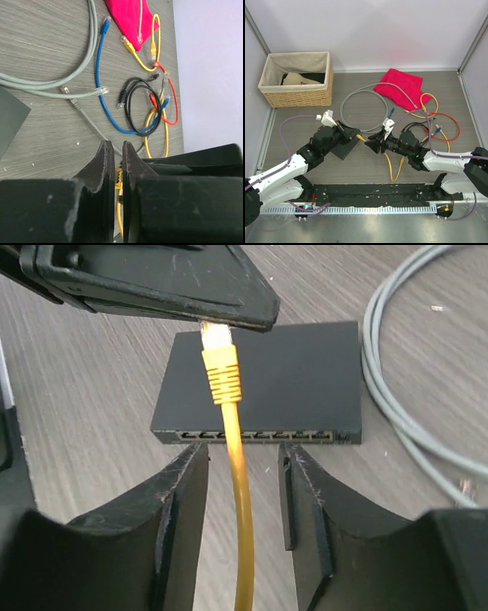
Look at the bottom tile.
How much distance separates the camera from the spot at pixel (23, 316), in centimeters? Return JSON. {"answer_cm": 45}
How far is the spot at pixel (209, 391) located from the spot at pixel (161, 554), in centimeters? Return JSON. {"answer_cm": 23}
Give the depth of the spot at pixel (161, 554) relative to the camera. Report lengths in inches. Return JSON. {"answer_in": 3}
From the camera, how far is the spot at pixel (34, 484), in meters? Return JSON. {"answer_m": 0.33}
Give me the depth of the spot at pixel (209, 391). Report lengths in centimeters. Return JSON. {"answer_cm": 30}
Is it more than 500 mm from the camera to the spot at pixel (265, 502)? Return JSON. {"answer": false}
